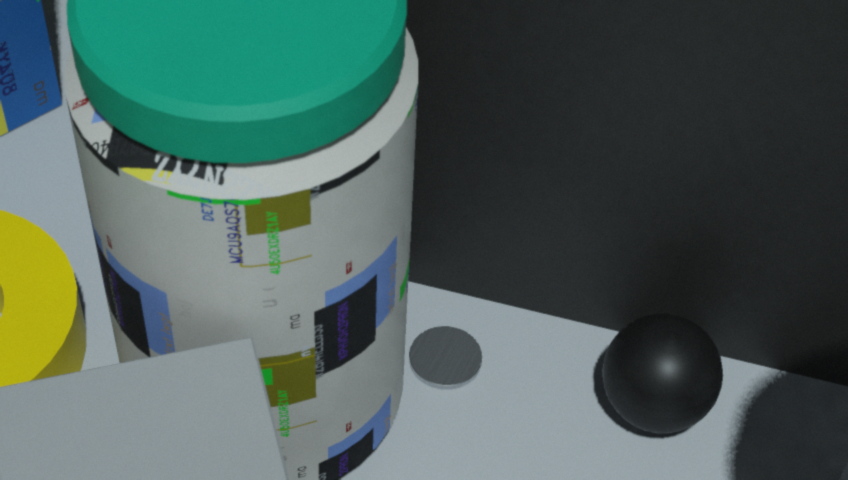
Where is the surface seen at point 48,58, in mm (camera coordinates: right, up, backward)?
(-109, 53, -445)

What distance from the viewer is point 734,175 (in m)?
0.360

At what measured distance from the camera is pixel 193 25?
288 millimetres

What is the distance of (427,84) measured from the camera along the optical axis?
1.195 ft

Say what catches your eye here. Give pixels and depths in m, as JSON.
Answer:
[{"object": "ball", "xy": [662, 373], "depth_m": 0.374}]

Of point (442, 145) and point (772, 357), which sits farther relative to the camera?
point (772, 357)

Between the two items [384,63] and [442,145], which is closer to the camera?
[384,63]

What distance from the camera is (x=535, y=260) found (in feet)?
1.320

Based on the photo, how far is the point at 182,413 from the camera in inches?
11.87

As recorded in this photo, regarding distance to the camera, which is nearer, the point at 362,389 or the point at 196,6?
the point at 196,6

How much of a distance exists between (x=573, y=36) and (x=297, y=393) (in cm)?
10.0

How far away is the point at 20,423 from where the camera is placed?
299mm

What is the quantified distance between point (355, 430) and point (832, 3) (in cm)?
14.7

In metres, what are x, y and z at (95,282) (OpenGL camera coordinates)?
(-0.090, -0.012, -0.420)

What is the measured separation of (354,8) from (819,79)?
0.107 meters

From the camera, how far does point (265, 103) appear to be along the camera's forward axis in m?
0.276

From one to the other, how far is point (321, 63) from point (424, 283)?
14.8 cm

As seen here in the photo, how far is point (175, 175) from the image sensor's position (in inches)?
11.32
